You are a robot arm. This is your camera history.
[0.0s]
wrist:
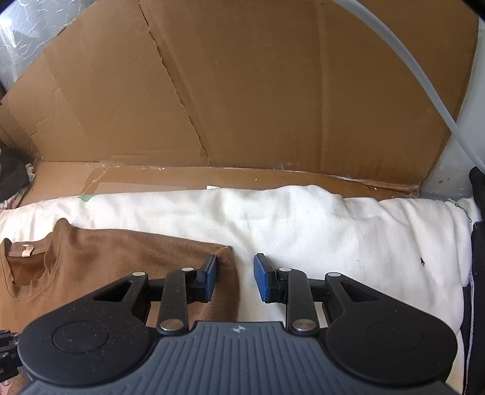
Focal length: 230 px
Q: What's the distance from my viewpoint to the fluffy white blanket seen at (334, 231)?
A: 14.1 cm
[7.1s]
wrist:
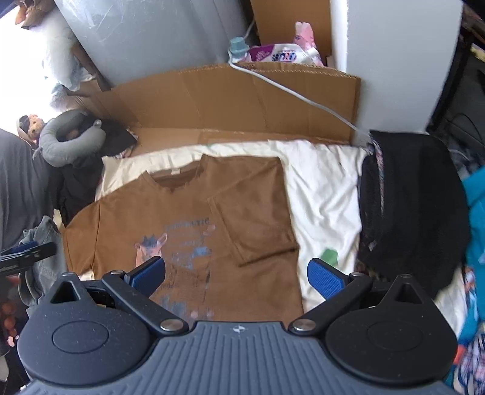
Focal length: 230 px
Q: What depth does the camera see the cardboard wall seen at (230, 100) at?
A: 55.2 cm
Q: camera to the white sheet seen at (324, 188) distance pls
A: 48.9 cm
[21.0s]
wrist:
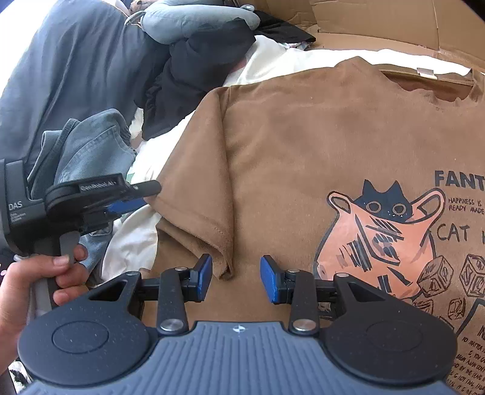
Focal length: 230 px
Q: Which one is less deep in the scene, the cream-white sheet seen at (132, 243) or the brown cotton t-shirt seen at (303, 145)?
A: the brown cotton t-shirt
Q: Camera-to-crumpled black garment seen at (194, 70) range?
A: 31.5 cm
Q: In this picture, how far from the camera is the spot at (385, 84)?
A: 19.2 cm
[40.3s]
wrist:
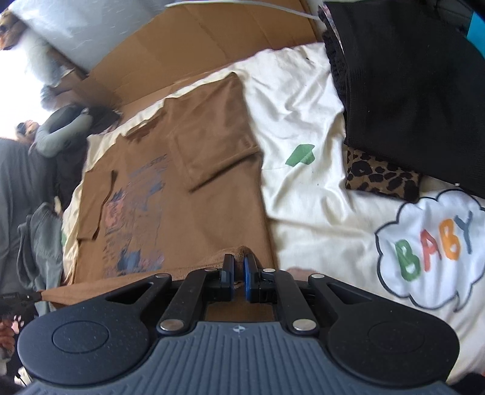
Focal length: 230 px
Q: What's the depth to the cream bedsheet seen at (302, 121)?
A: 31.4 cm
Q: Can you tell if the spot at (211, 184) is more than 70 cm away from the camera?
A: no
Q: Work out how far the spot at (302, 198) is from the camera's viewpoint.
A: 26.6 cm
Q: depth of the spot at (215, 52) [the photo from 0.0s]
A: 13.5 cm
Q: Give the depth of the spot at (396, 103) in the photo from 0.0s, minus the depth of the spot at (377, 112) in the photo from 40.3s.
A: -6.7 cm
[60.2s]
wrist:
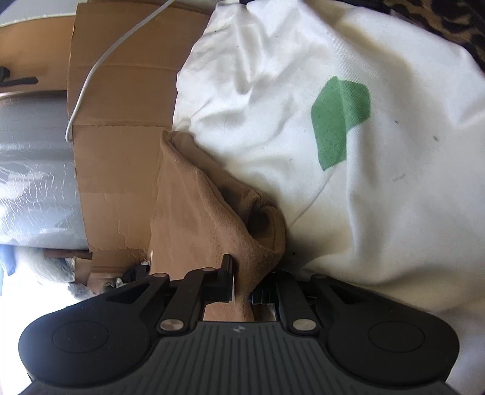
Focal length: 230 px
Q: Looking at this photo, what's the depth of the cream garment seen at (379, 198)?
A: 6.9 cm
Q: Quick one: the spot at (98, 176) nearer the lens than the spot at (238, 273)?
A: no
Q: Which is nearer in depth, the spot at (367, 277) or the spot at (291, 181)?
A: the spot at (367, 277)
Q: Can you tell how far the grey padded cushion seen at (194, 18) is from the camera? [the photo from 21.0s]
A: 31.2 cm
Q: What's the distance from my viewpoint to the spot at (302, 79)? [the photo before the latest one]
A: 34.3 cm
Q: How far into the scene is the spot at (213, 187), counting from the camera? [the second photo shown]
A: 56.1 cm
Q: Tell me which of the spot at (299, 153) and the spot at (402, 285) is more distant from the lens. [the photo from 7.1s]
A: the spot at (299, 153)
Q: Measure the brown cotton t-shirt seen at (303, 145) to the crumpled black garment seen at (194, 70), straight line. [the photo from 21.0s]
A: 24.0 cm
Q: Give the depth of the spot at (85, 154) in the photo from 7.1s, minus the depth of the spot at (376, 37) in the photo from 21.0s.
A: 31.3 cm
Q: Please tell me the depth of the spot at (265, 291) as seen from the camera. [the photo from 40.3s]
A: 9.2 cm
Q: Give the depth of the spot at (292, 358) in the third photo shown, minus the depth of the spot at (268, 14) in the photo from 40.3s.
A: -29.3 cm
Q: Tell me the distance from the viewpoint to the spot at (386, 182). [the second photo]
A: 33.8 cm
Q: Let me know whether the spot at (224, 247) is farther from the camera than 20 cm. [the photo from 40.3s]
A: yes
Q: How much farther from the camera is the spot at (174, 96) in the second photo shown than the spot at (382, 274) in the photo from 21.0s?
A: 47.8 cm
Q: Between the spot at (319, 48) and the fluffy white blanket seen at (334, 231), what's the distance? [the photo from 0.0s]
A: 12.0 cm
